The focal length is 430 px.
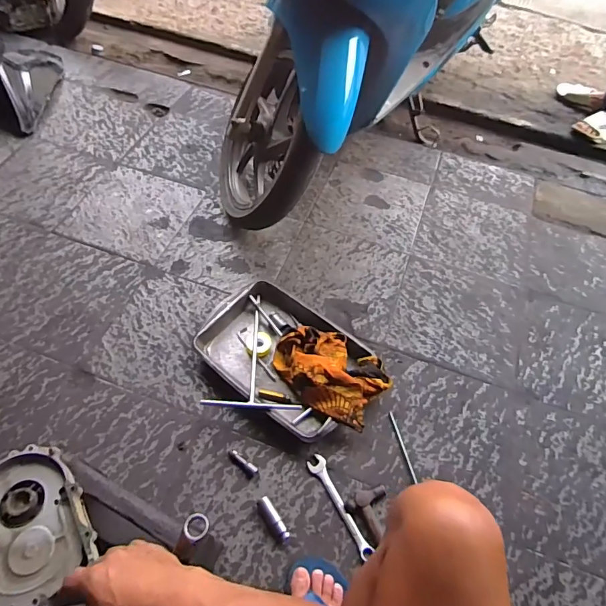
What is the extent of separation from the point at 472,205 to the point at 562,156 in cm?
47.8

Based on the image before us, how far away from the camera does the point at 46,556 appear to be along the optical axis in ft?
1.87

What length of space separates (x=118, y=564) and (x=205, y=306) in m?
0.63

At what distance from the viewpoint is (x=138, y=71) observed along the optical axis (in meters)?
1.52

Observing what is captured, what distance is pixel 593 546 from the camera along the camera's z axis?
77.1 centimetres

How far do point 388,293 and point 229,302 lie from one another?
389mm

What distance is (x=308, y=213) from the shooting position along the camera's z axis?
1192 millimetres

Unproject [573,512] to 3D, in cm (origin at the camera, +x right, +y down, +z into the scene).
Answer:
(50.4, 38.9, 80.3)

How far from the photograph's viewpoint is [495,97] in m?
1.62

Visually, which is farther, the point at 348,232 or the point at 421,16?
the point at 348,232

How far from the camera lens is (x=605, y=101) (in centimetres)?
155.7

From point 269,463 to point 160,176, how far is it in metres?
0.85

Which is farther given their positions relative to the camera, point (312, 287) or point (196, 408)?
point (312, 287)

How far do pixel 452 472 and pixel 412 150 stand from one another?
97.0cm

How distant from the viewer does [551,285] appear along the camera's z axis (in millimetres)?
1098

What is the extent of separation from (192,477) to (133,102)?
1.21 meters

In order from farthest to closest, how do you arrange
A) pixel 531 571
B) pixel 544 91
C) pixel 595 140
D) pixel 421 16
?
1. pixel 544 91
2. pixel 595 140
3. pixel 421 16
4. pixel 531 571

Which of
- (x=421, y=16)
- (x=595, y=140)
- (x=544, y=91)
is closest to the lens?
(x=421, y=16)

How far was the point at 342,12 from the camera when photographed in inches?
31.37

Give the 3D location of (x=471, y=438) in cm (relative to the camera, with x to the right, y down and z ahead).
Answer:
(34.1, 27.3, 86.9)

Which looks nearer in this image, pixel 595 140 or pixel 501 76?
pixel 595 140

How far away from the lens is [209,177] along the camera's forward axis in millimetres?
1250

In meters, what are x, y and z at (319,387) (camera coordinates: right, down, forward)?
(0.032, 0.167, 0.851)
